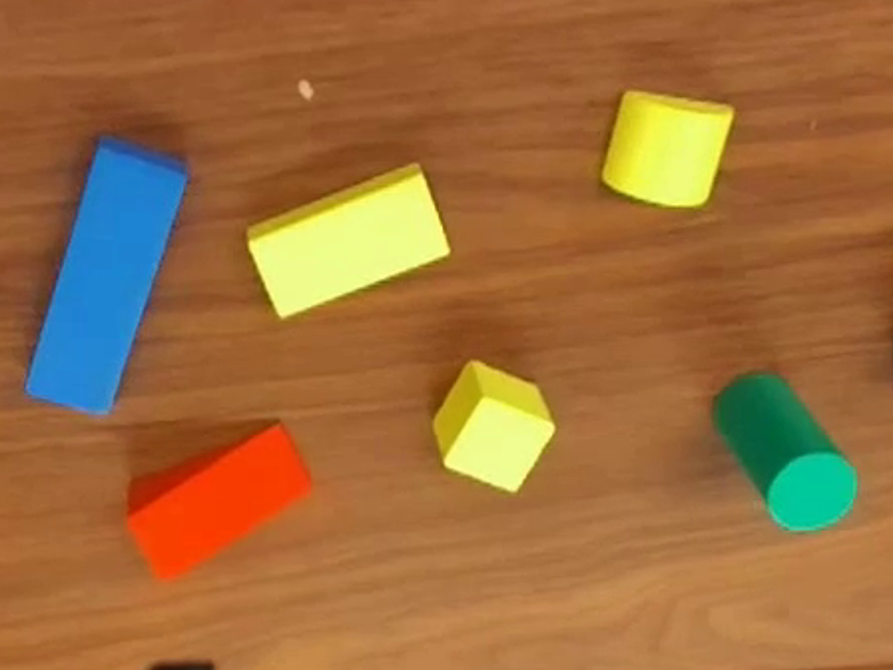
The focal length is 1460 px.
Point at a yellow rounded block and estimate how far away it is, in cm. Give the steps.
Pixel: (670, 130)
Opposite edges: (613, 134), (719, 162)
Apparent span = sqrt((719 - 613)**2 + (162 - 134)**2) = 110 px
Real span ~ 3.6 cm
Distance from the camera = focal length * real span / apparent span = 1460 * 3.6 / 110 = 47.8 cm
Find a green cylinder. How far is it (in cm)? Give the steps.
Pixel: (778, 439)
Opposite edges: (740, 377), (831, 523)
Apparent span = sqrt((831 - 740)**2 + (523 - 377)**2) = 172 px
Real span ~ 6.4 cm
Distance from the camera = focal length * real span / apparent span = 1460 * 6.4 / 172 = 54.3 cm
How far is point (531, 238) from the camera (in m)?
0.504
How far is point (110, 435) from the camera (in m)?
0.535
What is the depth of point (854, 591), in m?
0.591
